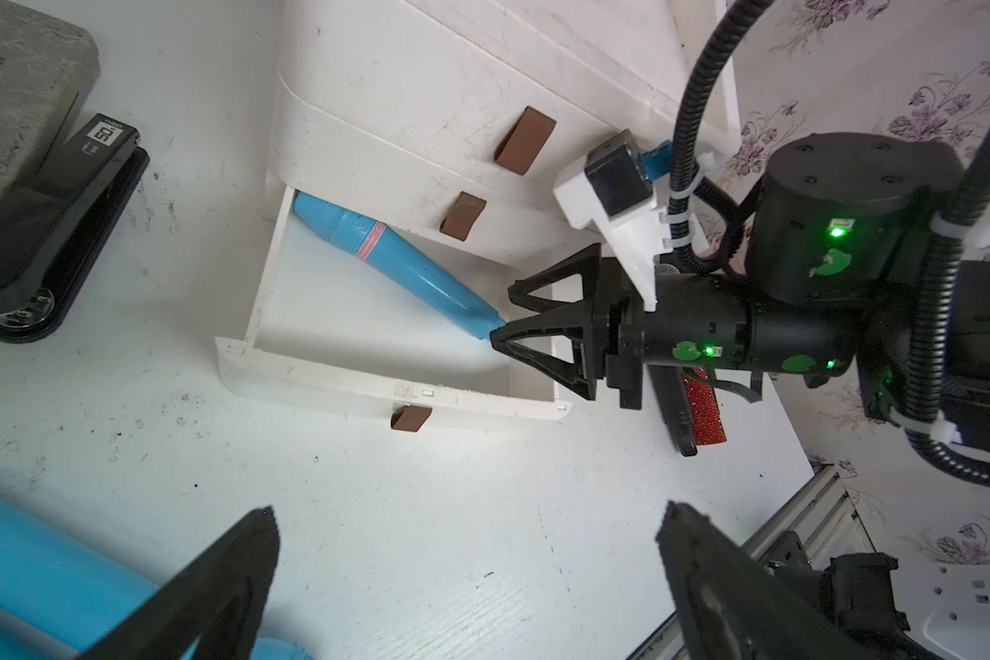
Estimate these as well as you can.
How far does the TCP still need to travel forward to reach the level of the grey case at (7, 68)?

9.3 inches

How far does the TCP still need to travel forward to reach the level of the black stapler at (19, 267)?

5.3 inches

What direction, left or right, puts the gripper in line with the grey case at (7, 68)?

left

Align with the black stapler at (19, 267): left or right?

left

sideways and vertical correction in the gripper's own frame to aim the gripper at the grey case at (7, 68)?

12.1 inches to the left / 3.9 inches up

